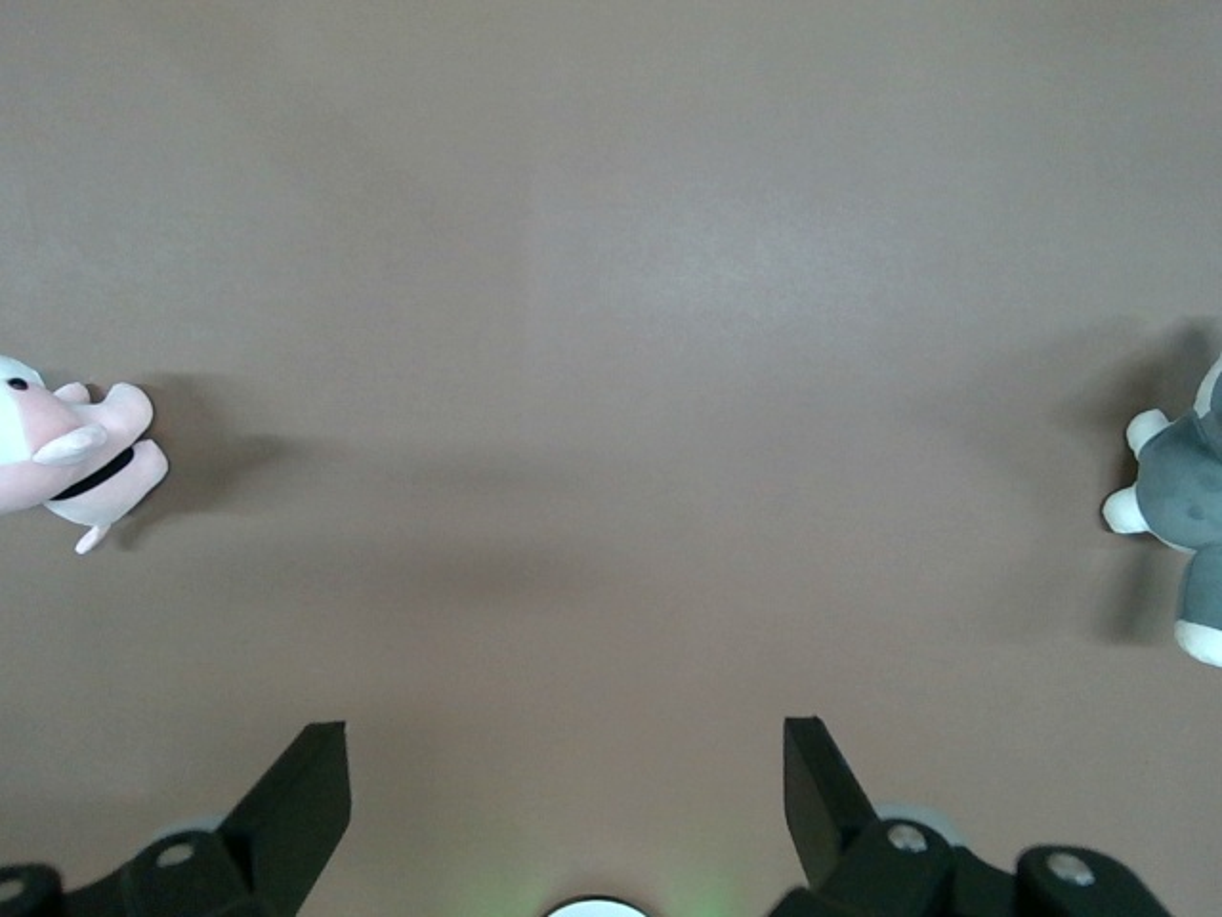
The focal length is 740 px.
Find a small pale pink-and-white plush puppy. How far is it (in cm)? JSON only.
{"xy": [73, 457], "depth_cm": 52.3}
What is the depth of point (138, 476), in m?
0.61
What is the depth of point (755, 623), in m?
0.68
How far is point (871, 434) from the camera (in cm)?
65.0
